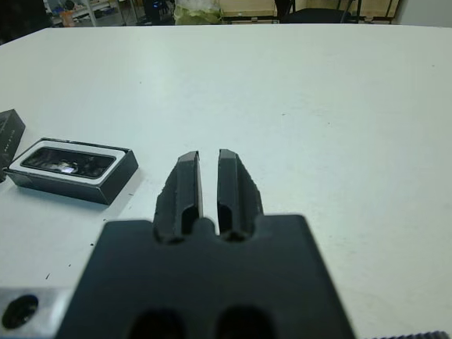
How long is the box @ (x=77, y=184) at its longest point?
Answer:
Looks like 10.7cm.
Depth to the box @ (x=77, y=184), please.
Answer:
The camera is 18.1cm from the box @ (x=77, y=184).
